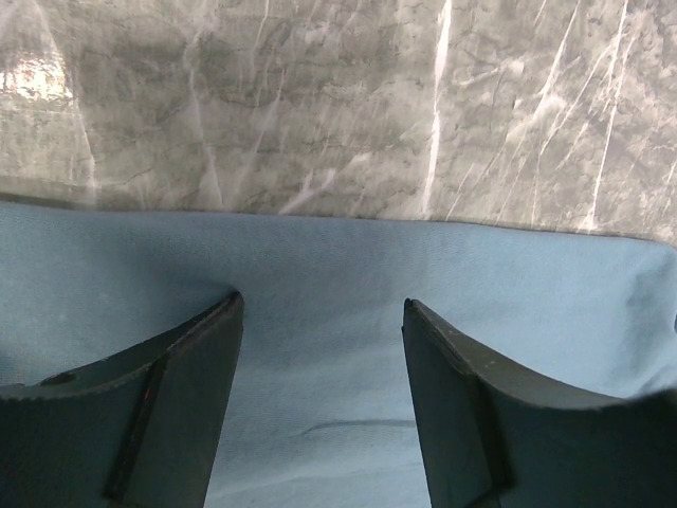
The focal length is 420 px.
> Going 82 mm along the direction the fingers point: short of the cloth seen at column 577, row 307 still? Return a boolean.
False
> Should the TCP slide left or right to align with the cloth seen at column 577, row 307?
Right
